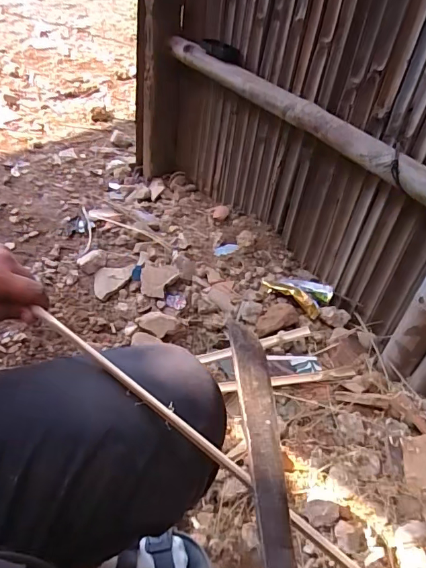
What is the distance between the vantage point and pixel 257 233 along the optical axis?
1167 millimetres

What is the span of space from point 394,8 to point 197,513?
0.956m

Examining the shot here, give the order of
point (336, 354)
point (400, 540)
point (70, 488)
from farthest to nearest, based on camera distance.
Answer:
point (336, 354) > point (400, 540) > point (70, 488)

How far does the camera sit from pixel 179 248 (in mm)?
1142

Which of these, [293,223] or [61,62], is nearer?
[293,223]

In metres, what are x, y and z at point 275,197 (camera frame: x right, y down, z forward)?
(0.167, -0.229, 1.165)

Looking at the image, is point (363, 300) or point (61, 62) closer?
point (363, 300)

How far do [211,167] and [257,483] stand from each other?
1.142 m

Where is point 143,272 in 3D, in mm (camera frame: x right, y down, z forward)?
(-171, -29, 1077)

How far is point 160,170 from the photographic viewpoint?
149.4cm

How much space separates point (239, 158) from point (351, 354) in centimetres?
62.8

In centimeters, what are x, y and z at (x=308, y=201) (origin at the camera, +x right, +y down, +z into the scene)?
(23.8, -20.6, 108.9)

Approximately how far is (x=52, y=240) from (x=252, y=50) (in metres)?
0.728

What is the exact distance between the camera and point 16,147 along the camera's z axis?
1.592 meters

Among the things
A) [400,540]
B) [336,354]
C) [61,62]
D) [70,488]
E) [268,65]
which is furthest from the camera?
[61,62]

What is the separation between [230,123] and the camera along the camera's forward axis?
1.208m

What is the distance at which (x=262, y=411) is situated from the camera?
365mm

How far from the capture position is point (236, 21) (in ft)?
3.790

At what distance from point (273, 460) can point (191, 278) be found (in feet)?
2.477

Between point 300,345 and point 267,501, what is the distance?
2.134 feet

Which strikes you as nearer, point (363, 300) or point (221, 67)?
point (363, 300)

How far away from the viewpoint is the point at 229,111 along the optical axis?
1.177 m

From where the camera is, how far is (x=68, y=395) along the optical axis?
1.325ft
